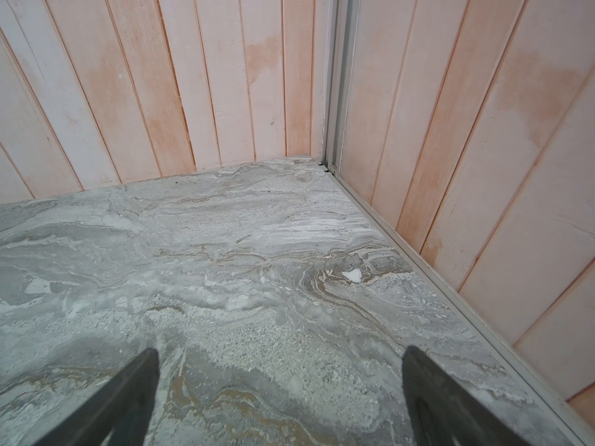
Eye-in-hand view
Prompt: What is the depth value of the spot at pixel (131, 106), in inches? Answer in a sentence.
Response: In this image, the depth of the spot at pixel (131, 106) is roughly 15.4 in.

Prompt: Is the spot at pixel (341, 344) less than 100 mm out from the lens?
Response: no

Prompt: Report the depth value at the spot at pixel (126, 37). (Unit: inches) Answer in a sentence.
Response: From the viewpoint of this photo, the spot at pixel (126, 37) is 13.7 in away.

